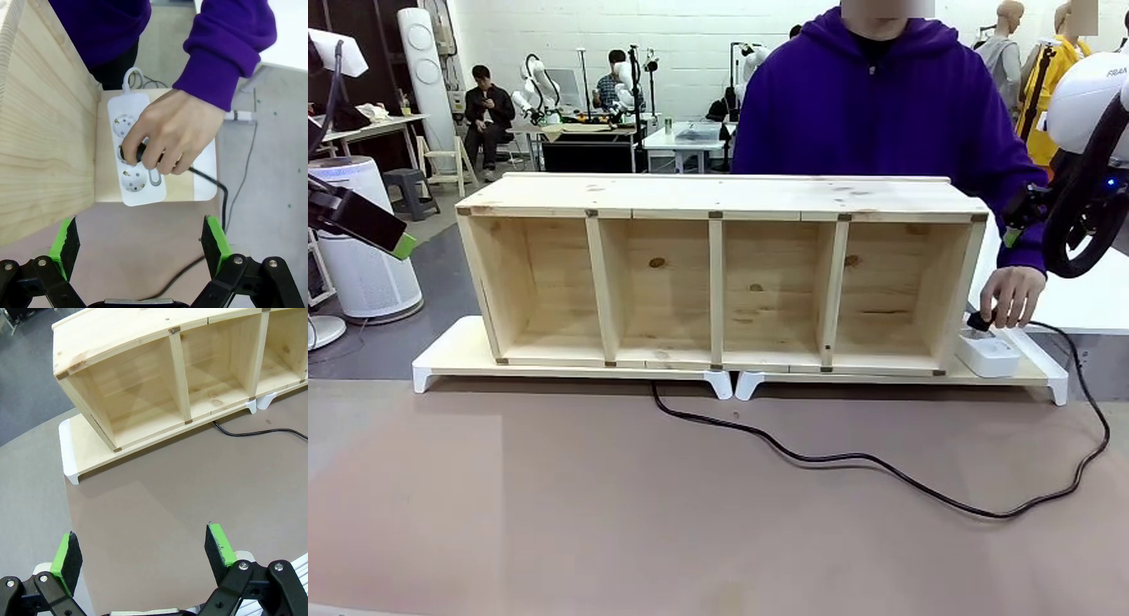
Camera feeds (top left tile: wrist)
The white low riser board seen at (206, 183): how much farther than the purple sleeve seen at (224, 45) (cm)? Around 15.1 centimeters, I think.
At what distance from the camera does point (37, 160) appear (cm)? 17.0 centimeters.
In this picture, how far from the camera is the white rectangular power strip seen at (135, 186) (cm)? About 34.1 centimeters.
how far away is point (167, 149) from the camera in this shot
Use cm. Looks like 26.1 centimeters.
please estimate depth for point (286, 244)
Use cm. Somewhere near 128.5 centimeters.
